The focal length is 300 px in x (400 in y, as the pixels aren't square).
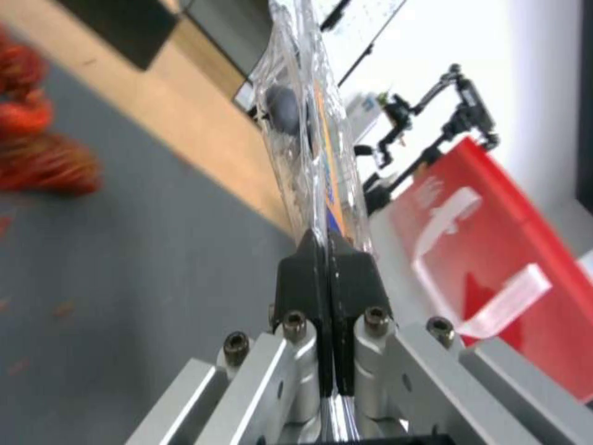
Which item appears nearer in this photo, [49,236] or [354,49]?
[49,236]

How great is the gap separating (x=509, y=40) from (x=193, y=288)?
136.20 inches

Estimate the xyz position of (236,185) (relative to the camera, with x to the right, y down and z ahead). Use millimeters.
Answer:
(-87, -46, 447)

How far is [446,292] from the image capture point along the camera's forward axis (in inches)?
14.96

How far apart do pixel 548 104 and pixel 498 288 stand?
12.733 ft

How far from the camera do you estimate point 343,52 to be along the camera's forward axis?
7.900 feet

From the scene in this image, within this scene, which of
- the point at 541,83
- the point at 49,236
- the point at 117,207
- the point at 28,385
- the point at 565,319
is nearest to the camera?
the point at 28,385

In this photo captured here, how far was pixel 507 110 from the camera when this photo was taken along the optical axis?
3102mm

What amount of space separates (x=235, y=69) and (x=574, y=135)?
3.797 metres

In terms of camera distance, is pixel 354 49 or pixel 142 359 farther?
pixel 354 49

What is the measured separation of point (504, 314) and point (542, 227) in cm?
9.0

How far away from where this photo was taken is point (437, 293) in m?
0.375

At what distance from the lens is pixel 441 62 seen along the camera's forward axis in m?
2.689

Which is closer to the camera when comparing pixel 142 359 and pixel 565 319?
pixel 142 359

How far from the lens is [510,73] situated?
288.0 centimetres

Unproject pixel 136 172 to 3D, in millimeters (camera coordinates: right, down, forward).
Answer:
(-157, -40, 297)

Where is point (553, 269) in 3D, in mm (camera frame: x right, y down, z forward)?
(282, 35, 322)

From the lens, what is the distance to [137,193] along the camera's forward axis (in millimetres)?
284

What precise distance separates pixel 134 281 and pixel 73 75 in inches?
7.09

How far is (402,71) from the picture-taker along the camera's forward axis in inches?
105.52

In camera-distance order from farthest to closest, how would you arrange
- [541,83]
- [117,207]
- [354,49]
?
1. [541,83]
2. [354,49]
3. [117,207]

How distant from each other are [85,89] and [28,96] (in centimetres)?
8.4

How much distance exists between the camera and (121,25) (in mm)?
334
